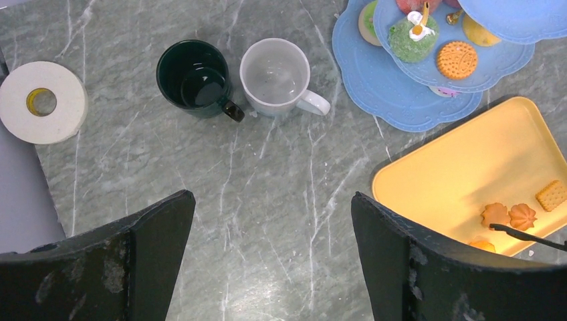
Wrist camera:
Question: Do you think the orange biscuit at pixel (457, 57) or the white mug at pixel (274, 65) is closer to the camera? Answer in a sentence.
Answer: From the camera's viewpoint, the closer of the orange biscuit at pixel (457, 57) and the white mug at pixel (274, 65) is the orange biscuit.

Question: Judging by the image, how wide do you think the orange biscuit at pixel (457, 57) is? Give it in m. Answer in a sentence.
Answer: To fit around the orange biscuit at pixel (457, 57), the fingers should spread 0.050 metres.

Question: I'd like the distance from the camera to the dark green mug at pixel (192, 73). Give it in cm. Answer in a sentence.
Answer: The estimated depth of the dark green mug at pixel (192, 73) from the camera is 41.5 centimetres.

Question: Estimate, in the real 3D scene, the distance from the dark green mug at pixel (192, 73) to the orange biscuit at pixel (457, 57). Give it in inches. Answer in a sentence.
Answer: The orange biscuit at pixel (457, 57) lies at a distance from the dark green mug at pixel (192, 73) of about 13.8 inches.

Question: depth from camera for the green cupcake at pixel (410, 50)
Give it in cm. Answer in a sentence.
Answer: The green cupcake at pixel (410, 50) appears at a camera distance of 34.0 centimetres.

